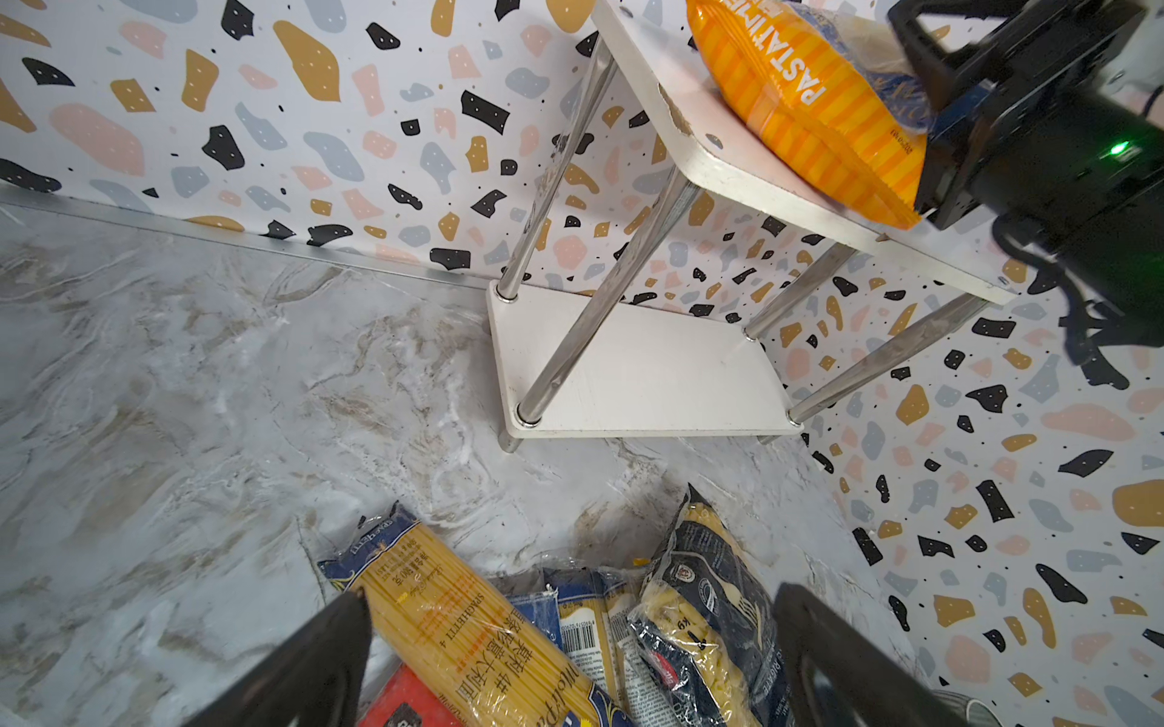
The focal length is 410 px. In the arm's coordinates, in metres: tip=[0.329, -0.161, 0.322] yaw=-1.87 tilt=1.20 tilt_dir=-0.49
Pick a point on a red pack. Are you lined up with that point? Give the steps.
Red pack: pixel (406, 705)
Spot straight below the gripper: (394, 708)
Offset right in the image ≈ 0.008 m
Offset up in the image ≈ 0.002 m
Image right, in the arm's axes = (cos(yaw), sin(yaw)) = (cos(-1.87), sin(-1.87)) = (-0.295, -0.956)
Image up, in the arm's axes = (-sin(yaw), cos(yaw)) = (0.956, -0.295)
Move = offset right * image right + offset up * image up = 0.008 * (-0.295, -0.956) + 0.002 * (0.956, -0.295) = (0.000, -0.008) m
Goal = tip + move = (0.329, -0.161) + (0.000, -0.008) = (0.329, -0.169) m
Length of the move = sqrt(0.000^2 + (-0.008)^2) = 0.008 m
Lined up (within 0.02 m)? 0.008 < 0.02, so yes
